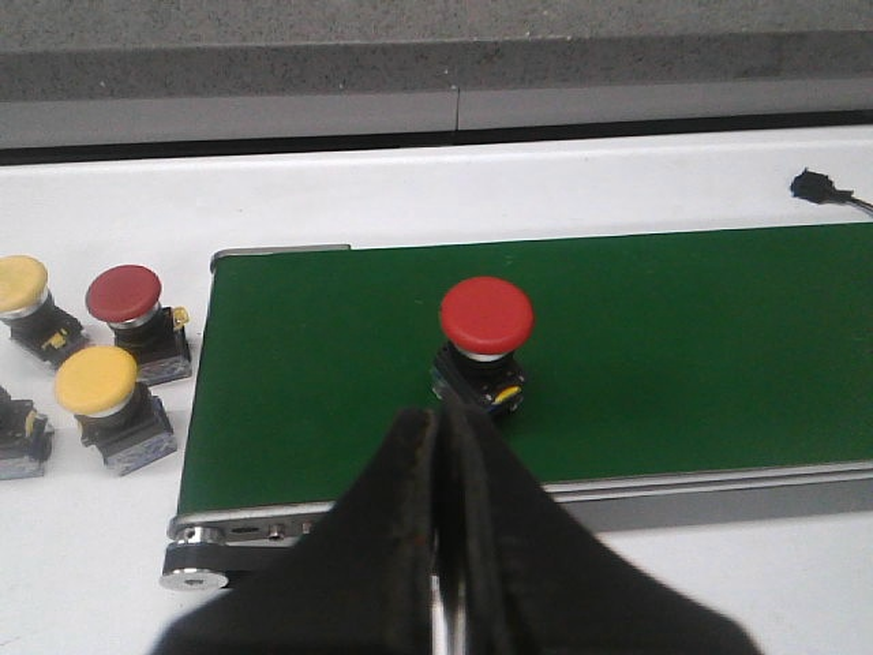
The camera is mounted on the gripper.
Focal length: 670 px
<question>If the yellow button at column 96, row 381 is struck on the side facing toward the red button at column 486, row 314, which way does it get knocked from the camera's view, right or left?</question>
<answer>left</answer>
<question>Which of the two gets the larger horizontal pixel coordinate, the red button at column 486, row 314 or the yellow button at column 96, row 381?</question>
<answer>the red button</answer>
